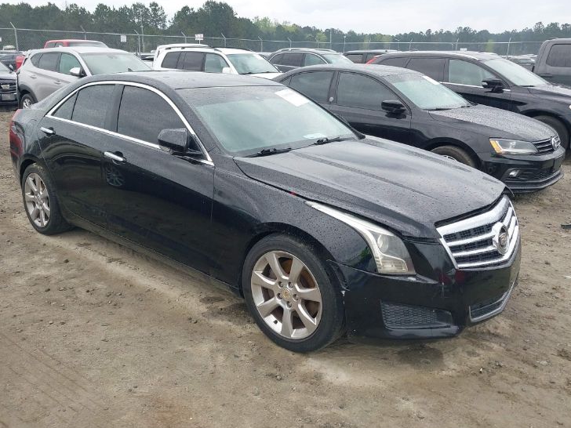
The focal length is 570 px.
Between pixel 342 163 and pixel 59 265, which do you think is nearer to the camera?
pixel 342 163

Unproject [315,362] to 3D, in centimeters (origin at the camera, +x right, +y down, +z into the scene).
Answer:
(19, 92, 356)

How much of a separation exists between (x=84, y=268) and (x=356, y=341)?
8.68 ft

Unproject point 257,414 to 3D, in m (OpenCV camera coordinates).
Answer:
(-0.15, 1.07, 3.05)

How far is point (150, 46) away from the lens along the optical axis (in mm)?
35113

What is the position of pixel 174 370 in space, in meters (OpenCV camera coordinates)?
(-0.67, 0.95, 3.45)

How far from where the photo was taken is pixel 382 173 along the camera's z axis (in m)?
3.86

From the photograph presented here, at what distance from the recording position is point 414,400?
3209 mm

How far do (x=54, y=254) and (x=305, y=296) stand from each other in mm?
2863

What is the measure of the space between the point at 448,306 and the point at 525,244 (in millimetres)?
2923

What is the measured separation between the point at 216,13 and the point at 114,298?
56566 millimetres

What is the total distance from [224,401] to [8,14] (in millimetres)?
66133

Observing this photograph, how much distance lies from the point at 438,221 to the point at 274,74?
34.7 ft

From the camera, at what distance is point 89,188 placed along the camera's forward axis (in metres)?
4.83

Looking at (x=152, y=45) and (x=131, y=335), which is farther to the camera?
(x=152, y=45)

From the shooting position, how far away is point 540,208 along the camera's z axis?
712cm

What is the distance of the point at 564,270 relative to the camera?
5145mm

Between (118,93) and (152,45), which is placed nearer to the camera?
(118,93)

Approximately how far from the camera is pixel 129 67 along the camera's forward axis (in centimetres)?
1174

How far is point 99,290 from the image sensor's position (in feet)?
14.8

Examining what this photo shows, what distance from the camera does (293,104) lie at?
16.0 ft

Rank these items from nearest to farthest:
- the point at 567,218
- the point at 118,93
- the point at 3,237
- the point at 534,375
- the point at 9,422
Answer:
the point at 9,422, the point at 534,375, the point at 118,93, the point at 3,237, the point at 567,218

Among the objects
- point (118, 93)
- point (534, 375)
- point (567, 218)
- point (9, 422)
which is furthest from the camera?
point (567, 218)
